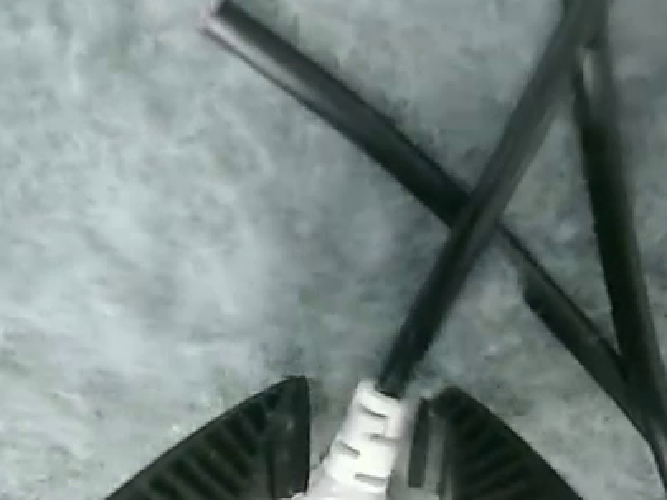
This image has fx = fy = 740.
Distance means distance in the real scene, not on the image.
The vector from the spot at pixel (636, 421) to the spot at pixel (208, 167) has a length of 75 millimeters.
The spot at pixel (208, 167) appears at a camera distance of 106 millimeters.
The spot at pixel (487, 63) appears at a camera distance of 98 millimeters.
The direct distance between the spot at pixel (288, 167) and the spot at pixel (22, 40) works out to 38 millimeters.
